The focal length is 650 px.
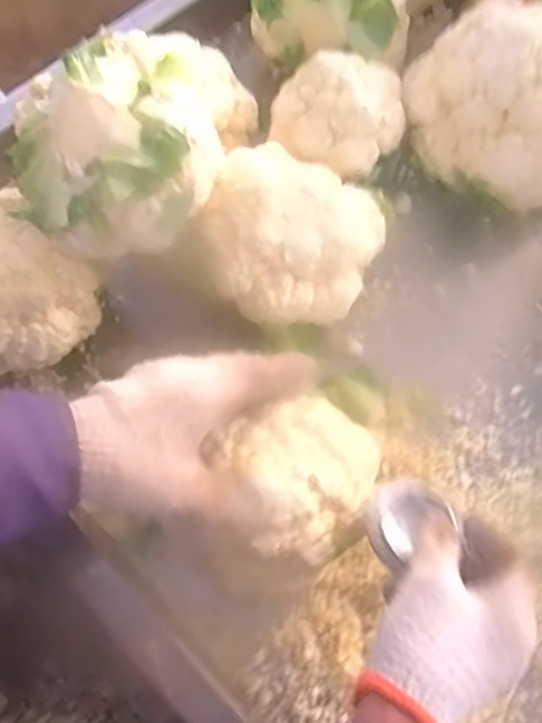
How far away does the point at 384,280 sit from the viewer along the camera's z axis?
60.5 centimetres

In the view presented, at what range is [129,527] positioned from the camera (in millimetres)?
540

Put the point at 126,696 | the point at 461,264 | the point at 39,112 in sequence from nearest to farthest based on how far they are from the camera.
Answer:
1. the point at 39,112
2. the point at 461,264
3. the point at 126,696

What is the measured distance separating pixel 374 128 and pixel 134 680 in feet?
2.280

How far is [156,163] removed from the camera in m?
0.449

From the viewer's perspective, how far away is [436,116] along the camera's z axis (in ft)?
1.901

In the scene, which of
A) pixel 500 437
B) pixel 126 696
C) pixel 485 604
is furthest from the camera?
pixel 126 696

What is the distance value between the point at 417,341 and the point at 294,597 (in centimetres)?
24.7

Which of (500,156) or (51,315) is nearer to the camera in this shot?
(51,315)

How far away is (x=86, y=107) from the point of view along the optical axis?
1.481 ft

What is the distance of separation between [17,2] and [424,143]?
3.461 feet

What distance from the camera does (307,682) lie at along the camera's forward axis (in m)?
0.498

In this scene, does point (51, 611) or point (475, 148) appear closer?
point (475, 148)

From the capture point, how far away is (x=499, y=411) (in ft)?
1.871

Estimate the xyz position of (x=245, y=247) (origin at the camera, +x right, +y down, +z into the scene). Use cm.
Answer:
(-1.9, -8.8, 50.4)

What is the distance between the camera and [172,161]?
45.3 cm

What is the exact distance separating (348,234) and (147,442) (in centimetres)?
24.1

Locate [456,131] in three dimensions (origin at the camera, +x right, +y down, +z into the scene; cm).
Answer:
(16.6, -20.6, 57.3)

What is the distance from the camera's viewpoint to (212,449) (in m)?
0.439

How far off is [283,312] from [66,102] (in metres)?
0.218

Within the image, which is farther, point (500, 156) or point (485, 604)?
point (500, 156)

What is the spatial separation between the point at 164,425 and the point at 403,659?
183 millimetres

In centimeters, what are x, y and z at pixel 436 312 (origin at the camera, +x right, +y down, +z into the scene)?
(15.5, -4.5, 60.1)
